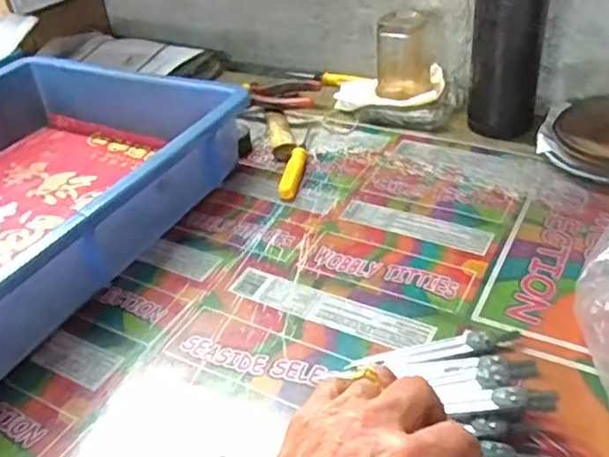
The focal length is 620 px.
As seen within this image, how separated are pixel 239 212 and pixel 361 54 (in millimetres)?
279

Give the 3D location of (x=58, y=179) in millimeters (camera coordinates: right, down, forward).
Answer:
(-238, -47, 605)

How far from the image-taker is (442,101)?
25.38 inches

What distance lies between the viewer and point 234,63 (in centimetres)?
79.0

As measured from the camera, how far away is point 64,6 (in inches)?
30.51

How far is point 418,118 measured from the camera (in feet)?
2.074

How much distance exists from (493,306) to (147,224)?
0.271 meters

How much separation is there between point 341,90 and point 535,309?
1.217 feet

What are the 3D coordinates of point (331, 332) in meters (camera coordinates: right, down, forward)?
(0.019, 0.072, 0.429)

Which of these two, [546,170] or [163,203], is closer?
[163,203]

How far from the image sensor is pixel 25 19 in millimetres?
717

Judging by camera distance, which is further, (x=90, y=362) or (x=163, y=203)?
(x=163, y=203)

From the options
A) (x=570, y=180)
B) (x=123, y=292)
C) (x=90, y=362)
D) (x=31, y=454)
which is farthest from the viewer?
(x=570, y=180)

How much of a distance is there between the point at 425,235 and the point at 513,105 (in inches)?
7.83

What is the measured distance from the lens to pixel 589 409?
35.8 centimetres

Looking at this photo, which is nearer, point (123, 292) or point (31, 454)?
point (31, 454)

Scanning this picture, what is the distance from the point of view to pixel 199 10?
798mm

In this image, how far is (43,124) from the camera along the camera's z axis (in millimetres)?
686

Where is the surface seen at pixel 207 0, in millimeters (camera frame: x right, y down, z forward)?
(-120, -283, 775)

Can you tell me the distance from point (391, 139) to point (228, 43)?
0.295 meters

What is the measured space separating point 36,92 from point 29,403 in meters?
0.390

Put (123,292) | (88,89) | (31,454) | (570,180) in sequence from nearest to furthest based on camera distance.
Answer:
1. (31,454)
2. (123,292)
3. (570,180)
4. (88,89)

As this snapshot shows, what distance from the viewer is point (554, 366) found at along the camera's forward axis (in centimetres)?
38.2
